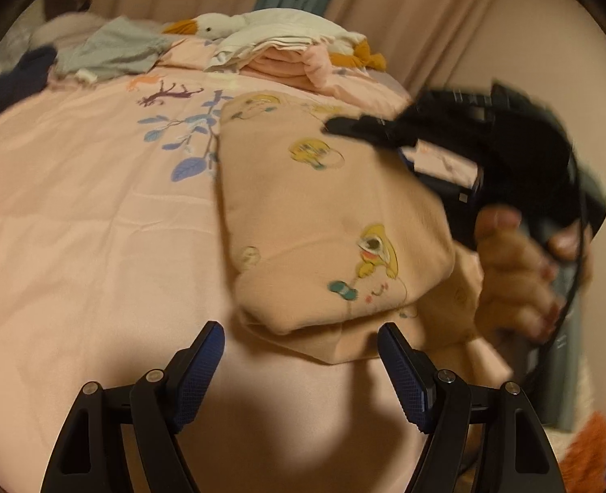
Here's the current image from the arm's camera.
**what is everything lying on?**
a bed with a printed sheet

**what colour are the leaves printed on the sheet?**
the printed leaves are blue.

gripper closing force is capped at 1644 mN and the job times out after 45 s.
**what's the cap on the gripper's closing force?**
1644 mN

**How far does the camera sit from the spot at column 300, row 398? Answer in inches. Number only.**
4.0

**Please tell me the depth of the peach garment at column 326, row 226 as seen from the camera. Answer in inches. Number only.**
4.5

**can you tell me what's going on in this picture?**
a hand holding a black gripper device is reaching toward a folded cloth with cartoon prints, with more fabric and a plush toy in the background.

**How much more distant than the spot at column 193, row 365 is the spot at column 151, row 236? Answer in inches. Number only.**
2.1

